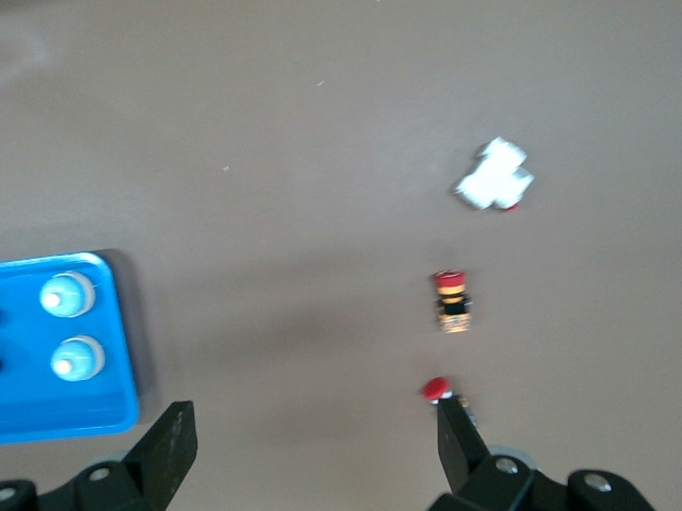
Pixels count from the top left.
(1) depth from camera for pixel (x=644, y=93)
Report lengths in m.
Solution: 0.505 m
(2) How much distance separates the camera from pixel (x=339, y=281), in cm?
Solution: 56.4 cm
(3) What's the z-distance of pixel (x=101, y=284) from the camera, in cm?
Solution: 58.7 cm
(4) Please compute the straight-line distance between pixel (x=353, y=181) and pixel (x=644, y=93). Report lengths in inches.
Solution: 14.8 in
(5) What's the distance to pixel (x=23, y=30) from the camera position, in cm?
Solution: 55.0 cm
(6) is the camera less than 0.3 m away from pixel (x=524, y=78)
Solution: No
